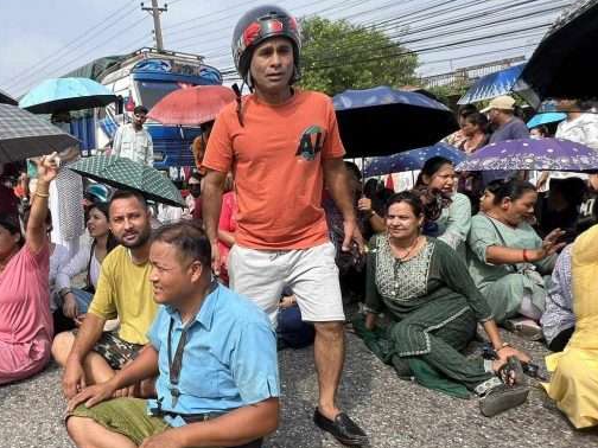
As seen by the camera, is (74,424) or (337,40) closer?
(74,424)

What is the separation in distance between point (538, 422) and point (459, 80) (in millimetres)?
30135

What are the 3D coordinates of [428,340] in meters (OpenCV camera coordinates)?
(0.81, 0.77, 3.64)

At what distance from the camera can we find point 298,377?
366 cm

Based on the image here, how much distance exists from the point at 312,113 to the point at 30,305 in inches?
88.9

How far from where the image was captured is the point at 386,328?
411 cm

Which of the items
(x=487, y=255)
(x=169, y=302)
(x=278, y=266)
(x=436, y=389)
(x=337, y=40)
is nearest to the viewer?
(x=169, y=302)

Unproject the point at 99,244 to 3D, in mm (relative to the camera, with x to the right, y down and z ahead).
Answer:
(-1741, 177, 4278)

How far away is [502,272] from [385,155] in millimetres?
1885

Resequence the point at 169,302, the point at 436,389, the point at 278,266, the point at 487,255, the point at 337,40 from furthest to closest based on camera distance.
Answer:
the point at 337,40 → the point at 487,255 → the point at 436,389 → the point at 278,266 → the point at 169,302

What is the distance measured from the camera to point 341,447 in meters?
2.77

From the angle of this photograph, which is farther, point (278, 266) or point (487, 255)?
point (487, 255)

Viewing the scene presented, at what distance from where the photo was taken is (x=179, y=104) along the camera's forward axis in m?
7.22

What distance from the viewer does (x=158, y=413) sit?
2255 mm

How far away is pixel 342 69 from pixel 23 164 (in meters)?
28.0

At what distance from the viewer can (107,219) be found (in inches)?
165

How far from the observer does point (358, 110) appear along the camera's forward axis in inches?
207

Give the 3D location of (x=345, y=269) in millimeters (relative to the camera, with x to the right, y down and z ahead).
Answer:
(392, 433, 5066)

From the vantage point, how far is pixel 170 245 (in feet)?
6.58

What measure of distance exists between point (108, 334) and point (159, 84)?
33.1 feet

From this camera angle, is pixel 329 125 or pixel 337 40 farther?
pixel 337 40

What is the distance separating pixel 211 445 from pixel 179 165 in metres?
10.9

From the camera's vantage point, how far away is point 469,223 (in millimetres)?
4595
